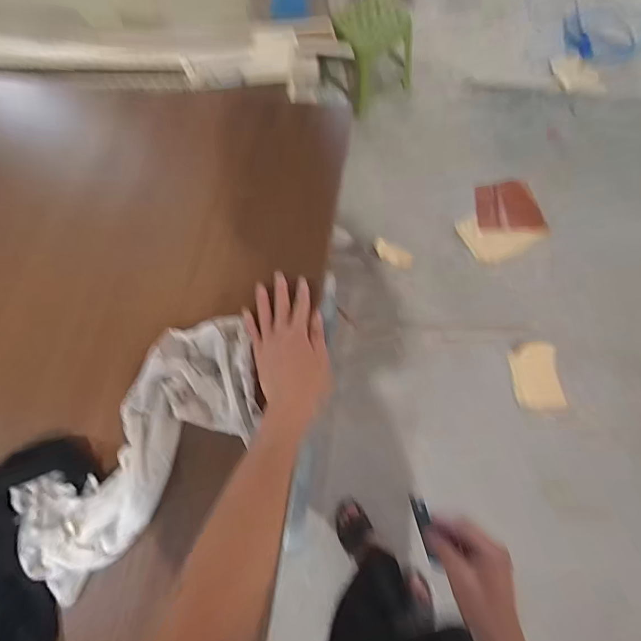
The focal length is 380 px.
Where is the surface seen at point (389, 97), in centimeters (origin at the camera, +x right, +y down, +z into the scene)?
(30.4, -97.3, 153.4)

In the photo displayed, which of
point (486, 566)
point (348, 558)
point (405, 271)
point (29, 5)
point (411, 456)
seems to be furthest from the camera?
point (29, 5)

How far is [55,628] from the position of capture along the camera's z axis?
1.553 ft

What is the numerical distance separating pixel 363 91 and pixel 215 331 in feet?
4.72

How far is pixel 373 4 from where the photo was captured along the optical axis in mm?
1332

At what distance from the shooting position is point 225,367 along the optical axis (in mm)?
522

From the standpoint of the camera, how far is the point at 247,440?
0.50 m

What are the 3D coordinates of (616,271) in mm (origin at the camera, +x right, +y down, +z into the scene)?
(998, -168, 1219)

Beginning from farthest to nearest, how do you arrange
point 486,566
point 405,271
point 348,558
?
point 405,271, point 348,558, point 486,566

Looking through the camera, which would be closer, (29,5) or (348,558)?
(348,558)

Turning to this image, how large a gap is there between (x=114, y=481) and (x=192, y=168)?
0.50m

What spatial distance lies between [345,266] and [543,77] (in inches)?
51.90

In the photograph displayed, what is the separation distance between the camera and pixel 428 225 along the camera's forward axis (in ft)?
4.77

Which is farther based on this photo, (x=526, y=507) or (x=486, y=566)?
(x=526, y=507)

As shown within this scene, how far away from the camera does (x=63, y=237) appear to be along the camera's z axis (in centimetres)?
62.5

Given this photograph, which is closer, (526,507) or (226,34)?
(526,507)

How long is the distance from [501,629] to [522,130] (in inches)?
58.99

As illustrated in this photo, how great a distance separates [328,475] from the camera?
129.3cm

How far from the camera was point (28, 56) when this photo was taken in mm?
1143

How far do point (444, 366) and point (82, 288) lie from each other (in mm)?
1226

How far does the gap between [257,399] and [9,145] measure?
634mm

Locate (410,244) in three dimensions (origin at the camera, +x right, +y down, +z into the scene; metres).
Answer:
(0.363, -0.309, 1.463)

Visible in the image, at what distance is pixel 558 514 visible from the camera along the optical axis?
4.442 ft
